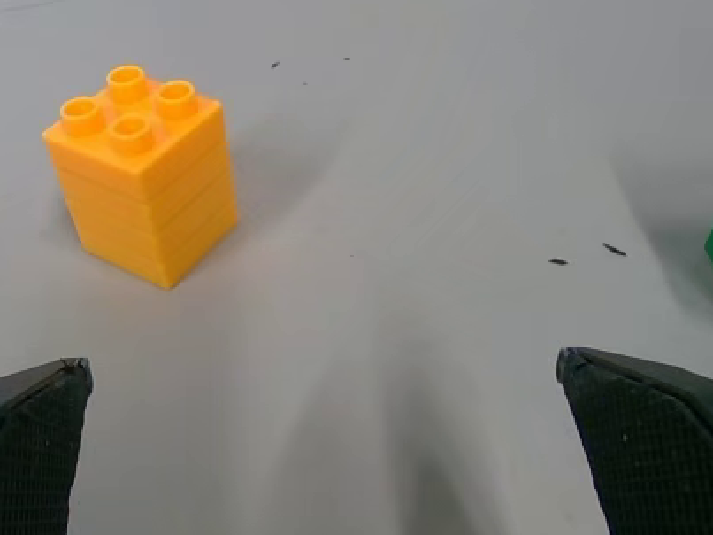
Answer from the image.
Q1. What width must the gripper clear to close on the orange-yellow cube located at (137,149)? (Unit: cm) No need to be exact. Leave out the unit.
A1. 4

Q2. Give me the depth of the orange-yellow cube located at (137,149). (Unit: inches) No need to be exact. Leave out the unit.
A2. 6

